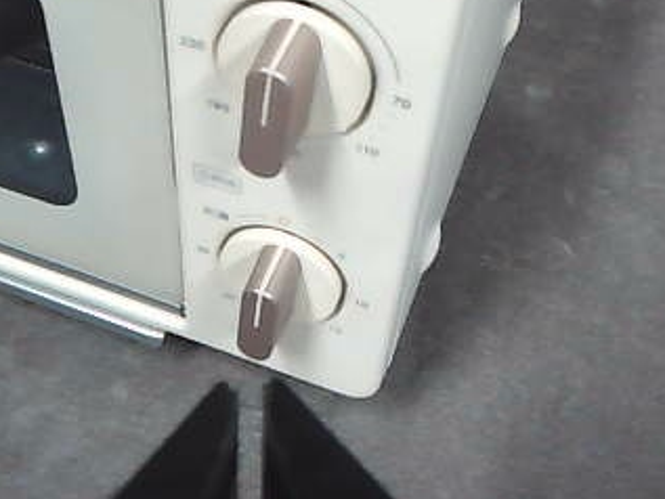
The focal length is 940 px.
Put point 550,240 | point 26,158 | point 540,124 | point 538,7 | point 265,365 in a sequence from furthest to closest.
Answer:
point 538,7, point 540,124, point 550,240, point 265,365, point 26,158

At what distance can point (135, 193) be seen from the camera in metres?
0.26

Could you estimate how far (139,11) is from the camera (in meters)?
0.21

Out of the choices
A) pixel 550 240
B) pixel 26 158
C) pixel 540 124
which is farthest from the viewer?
pixel 540 124

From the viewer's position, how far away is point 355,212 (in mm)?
230

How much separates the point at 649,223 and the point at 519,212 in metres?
0.05

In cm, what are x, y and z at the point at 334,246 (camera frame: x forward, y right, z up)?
(24.3, 0.1, 0.1)

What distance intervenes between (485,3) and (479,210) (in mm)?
176

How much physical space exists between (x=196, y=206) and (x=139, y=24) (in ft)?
0.19

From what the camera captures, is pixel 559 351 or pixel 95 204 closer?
pixel 95 204

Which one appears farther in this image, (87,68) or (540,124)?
(540,124)

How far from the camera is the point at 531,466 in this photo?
0.32 m

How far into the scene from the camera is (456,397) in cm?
33.1

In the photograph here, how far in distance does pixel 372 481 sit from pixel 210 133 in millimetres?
146

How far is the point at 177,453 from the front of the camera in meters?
0.10

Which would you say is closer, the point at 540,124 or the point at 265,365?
the point at 265,365

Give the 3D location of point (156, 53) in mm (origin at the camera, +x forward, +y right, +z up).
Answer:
(214, -41, 46)

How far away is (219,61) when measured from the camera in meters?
0.20

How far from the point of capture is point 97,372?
0.32m

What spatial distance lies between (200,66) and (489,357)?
0.18 meters

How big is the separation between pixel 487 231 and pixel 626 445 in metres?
0.10

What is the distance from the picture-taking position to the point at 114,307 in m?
0.31

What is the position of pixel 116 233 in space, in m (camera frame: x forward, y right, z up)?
(0.279, -0.065, 0.005)
